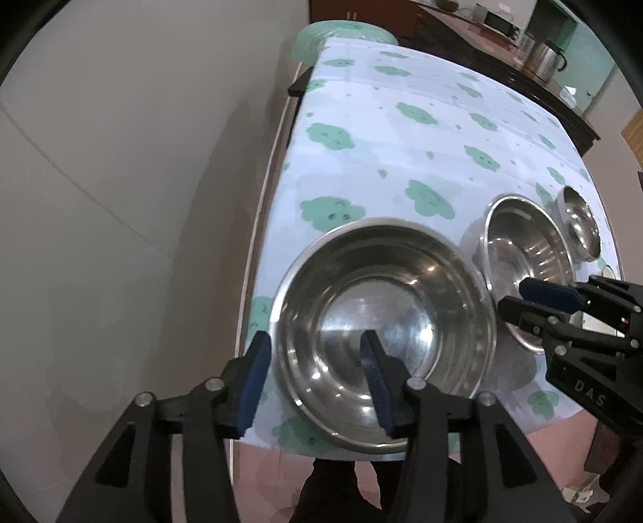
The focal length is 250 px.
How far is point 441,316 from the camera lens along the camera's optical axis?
0.675ft

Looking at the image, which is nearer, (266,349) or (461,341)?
(266,349)

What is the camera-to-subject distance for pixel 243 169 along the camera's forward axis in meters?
0.777

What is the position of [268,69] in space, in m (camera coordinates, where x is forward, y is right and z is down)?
(0.796, -0.203, -0.911)

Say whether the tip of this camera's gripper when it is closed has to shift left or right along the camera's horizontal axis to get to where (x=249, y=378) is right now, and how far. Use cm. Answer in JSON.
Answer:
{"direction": "left", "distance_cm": 2.4}

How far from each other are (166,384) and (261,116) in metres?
0.999

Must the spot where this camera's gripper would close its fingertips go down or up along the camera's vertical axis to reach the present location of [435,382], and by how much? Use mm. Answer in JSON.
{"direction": "down", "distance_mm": 60}

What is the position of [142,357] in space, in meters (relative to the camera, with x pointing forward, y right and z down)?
(0.354, -0.316, 0.152)

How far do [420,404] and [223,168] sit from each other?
717 millimetres

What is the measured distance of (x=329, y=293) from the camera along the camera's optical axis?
21.3 centimetres

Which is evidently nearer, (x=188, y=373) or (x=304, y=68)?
(x=188, y=373)

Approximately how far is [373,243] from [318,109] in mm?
252

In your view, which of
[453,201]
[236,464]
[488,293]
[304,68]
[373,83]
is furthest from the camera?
[304,68]

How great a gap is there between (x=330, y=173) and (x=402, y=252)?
13.5cm

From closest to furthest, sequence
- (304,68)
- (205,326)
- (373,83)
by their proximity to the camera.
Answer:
1. (373,83)
2. (205,326)
3. (304,68)

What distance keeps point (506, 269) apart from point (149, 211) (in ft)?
1.803

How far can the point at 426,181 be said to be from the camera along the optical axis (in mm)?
270

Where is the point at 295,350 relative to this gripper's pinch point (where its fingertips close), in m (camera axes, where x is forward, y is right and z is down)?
(0.053, -0.014, 0.024)

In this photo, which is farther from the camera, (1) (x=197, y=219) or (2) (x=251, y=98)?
(2) (x=251, y=98)

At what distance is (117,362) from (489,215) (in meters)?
0.537

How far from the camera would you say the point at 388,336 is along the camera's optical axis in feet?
0.692

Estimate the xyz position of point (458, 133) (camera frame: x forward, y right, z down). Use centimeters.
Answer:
(29.7, 23.2, -22.7)

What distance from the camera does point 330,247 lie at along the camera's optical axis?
18.4 cm

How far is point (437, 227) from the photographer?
9.93 inches

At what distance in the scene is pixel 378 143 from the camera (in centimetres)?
28.6

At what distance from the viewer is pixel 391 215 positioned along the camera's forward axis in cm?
25.6

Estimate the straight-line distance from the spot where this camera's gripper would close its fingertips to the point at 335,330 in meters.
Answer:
0.084
